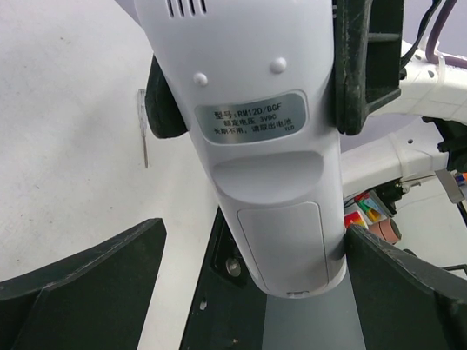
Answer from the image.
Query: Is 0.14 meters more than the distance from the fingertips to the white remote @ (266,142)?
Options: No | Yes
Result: Yes
